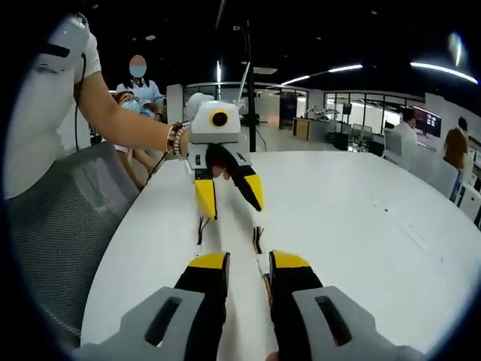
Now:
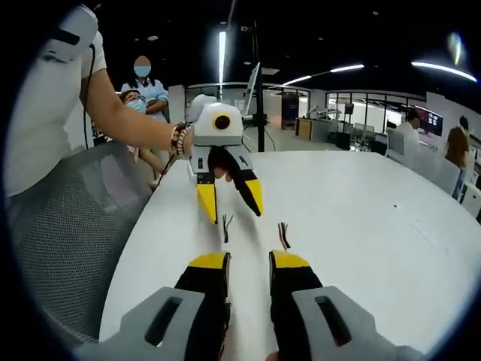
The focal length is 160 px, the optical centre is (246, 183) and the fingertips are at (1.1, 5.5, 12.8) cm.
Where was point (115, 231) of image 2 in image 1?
[104, 229]
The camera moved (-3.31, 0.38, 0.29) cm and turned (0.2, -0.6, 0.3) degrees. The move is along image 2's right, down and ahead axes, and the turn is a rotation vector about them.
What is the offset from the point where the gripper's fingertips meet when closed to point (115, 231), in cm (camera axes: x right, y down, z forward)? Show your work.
In image 1: (104, 229)
Lens distortion: too large to triangulate
Estimated depth ≈ 20.8 cm
Right of the camera ≈ -23.9 cm
Down from the camera ≈ 8.7 cm
Offset = (right, down, depth) - fingertips = (-23.9, 8.7, 20.8) - (1.1, 5.5, 12.8) = (-25.0, 3.2, 8.0) cm
Is that point where the fingertips would close? no
